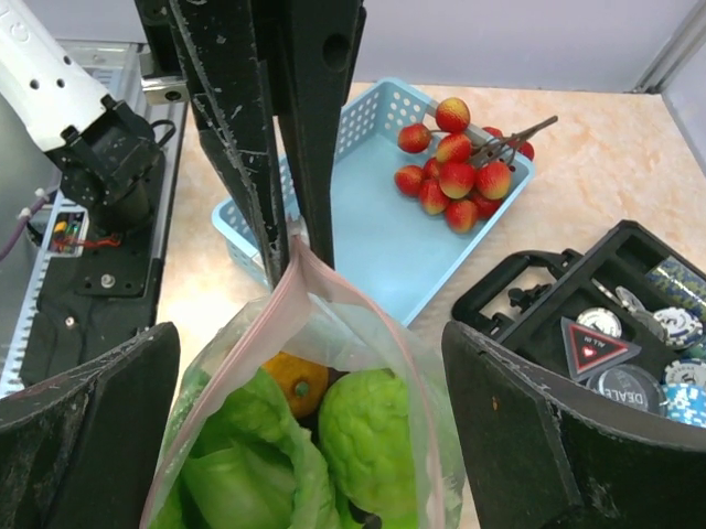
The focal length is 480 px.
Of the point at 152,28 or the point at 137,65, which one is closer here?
the point at 152,28

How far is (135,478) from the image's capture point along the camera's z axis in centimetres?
11.0

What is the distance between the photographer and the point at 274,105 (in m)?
0.138

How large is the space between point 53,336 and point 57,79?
23.8cm

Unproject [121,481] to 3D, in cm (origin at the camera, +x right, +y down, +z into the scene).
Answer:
(-5.2, 4.8, 10.2)

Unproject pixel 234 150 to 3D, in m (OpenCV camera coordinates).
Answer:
(-0.034, -0.032, 0.134)

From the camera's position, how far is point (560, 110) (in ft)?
2.336

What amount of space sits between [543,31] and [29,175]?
0.726 meters

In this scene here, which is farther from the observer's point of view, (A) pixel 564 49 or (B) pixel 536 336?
(A) pixel 564 49

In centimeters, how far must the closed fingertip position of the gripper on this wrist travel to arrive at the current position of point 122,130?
35.3

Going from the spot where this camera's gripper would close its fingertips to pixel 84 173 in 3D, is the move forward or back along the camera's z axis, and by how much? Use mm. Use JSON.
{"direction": "forward", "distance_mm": 250}

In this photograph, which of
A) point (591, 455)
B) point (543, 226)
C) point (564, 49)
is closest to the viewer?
point (591, 455)

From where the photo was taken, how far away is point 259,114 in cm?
13.0

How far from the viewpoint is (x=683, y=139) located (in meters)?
0.714

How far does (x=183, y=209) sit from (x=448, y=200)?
0.305 metres

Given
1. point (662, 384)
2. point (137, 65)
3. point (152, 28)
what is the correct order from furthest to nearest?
point (137, 65) > point (662, 384) > point (152, 28)

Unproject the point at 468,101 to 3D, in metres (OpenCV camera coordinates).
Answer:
(0.165, -0.234, 0.697)

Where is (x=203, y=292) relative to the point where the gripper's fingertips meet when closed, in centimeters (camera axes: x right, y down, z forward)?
(-14.5, 0.8, 34.8)

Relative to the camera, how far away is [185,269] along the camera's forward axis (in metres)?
0.507

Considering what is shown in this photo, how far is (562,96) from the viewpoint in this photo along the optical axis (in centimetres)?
73.0

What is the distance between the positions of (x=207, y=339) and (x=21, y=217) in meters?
0.253

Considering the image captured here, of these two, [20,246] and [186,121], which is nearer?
[20,246]

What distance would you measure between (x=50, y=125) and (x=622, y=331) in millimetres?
553

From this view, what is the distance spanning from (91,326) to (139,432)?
0.401 m

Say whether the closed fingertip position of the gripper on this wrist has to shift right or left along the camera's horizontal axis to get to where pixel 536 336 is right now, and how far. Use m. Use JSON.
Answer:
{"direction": "right", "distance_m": 0.189}

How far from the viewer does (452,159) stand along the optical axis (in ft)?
1.742

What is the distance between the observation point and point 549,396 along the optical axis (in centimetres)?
9.2
